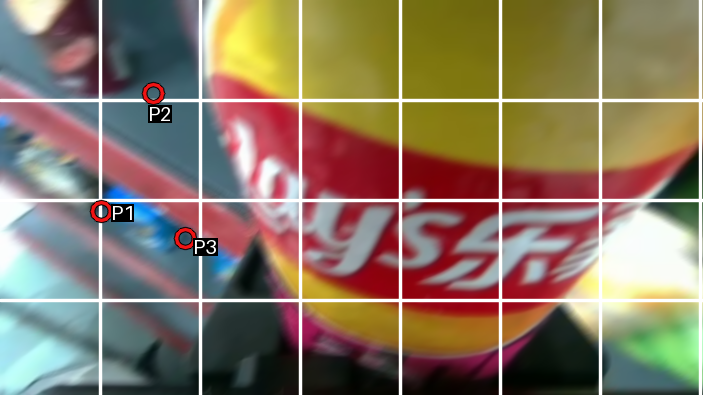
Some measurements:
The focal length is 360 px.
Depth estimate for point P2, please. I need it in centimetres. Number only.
36.7
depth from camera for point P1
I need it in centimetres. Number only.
69.6
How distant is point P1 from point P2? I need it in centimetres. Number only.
45.3
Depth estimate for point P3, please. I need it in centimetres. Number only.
69.3
